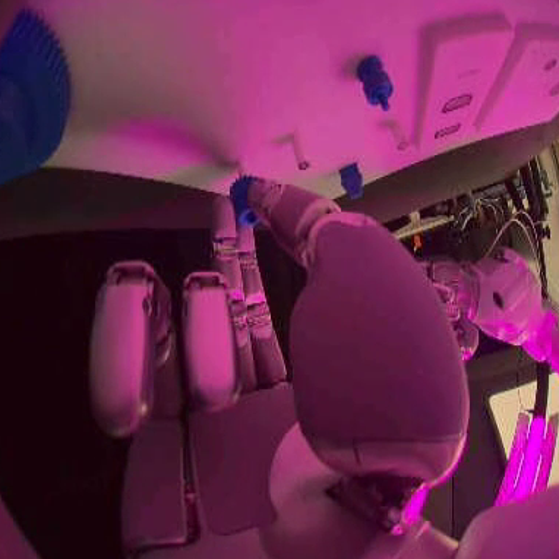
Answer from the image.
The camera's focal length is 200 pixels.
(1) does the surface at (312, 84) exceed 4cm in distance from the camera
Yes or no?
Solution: Yes.
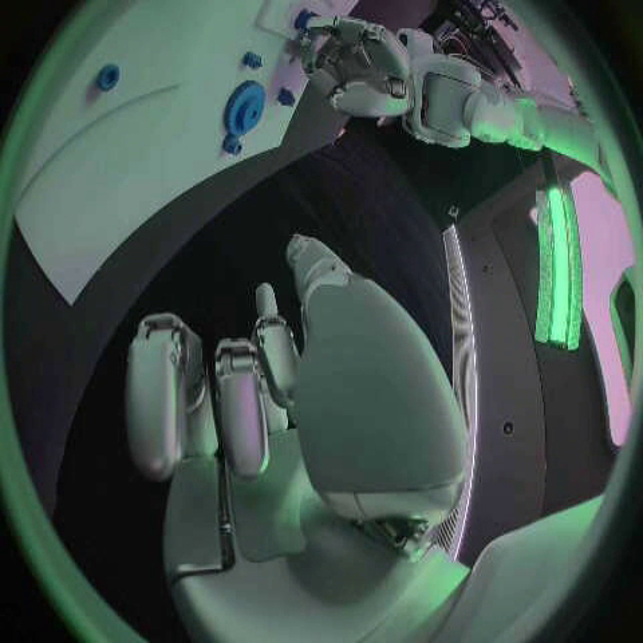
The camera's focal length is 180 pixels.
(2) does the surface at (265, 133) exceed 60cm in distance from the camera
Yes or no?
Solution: No.
